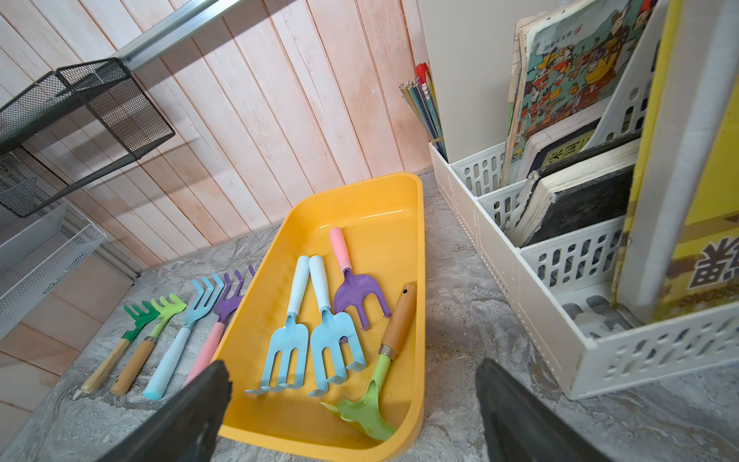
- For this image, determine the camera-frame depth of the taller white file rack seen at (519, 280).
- 9.3 in
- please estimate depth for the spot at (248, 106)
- 20.7 in
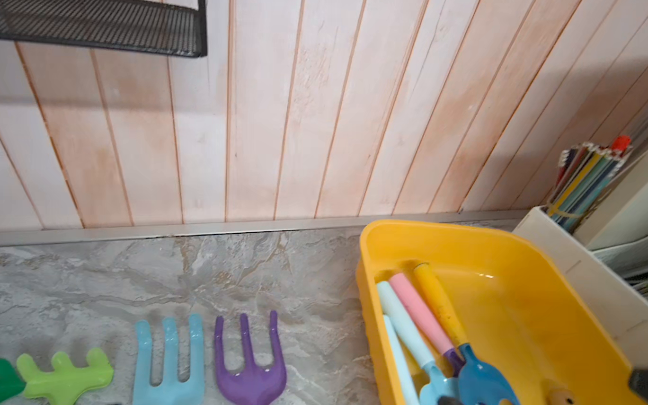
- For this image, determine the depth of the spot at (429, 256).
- 17.5 in
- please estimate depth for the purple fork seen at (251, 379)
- 11.3 in
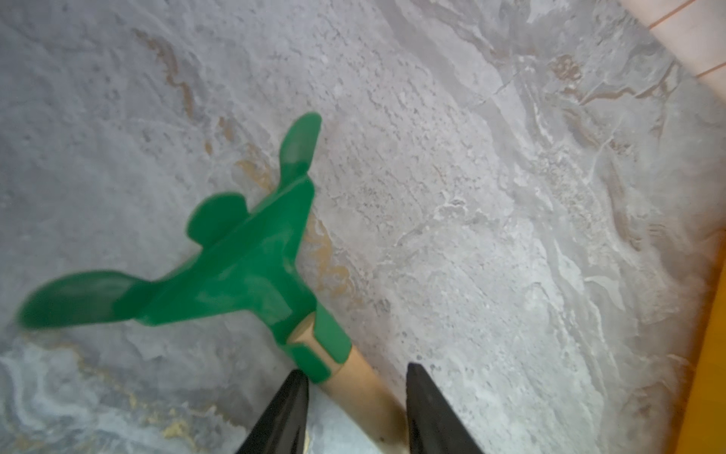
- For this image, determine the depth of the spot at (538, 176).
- 5.4 in
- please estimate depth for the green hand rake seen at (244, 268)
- 3.6 in
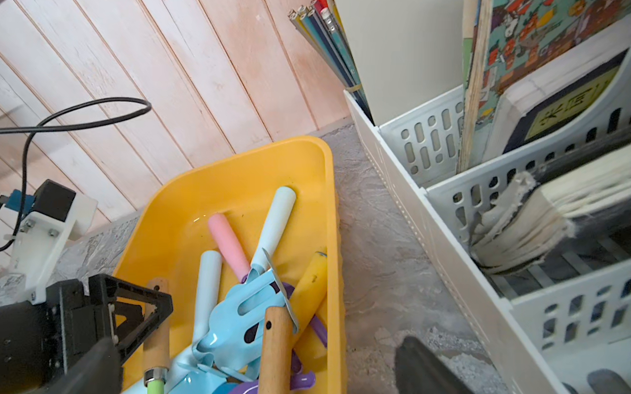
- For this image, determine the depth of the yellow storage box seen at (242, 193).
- 16.6 in
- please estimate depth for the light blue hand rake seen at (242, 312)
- 12.2 in
